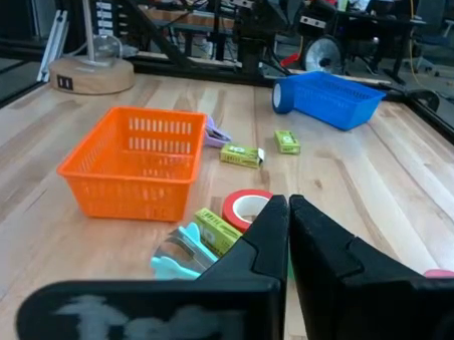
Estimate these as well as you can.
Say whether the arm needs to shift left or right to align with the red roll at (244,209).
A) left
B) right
A) left
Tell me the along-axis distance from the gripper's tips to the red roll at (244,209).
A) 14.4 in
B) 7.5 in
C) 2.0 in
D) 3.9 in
B) 7.5 in
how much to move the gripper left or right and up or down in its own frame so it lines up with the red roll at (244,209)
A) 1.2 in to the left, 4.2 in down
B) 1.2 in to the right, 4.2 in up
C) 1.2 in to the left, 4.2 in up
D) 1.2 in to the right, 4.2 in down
A) 1.2 in to the left, 4.2 in down
